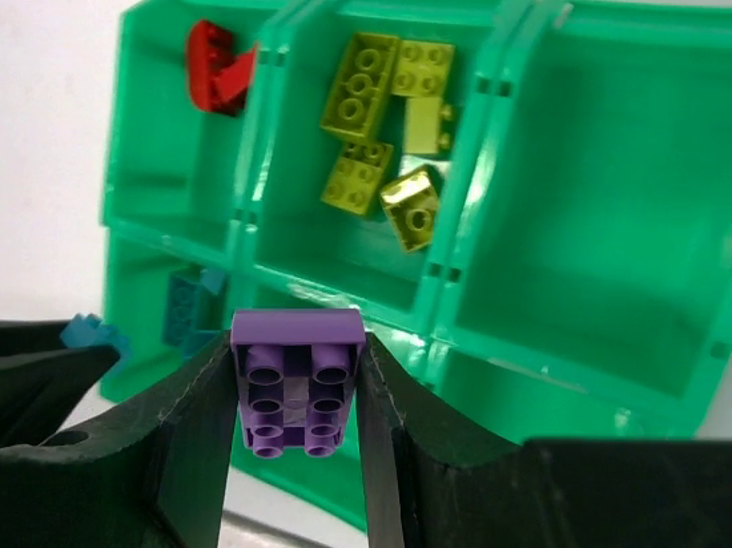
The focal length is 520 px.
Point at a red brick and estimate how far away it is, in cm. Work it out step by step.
Position in the image: (213, 67)
Edges: (208, 21), (213, 111)
Span in pixels = √((213 - 208)² + (111 - 21)²) = 90 px
Physical span ≈ 6.1 cm
Depth = focal length × physical span / span in pixels = 520 × 6.1 / 90 = 35.2 cm
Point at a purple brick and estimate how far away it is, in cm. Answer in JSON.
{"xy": [296, 382], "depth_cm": 13.8}
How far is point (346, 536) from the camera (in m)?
0.41
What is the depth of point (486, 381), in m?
0.33
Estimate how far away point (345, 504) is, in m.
0.36
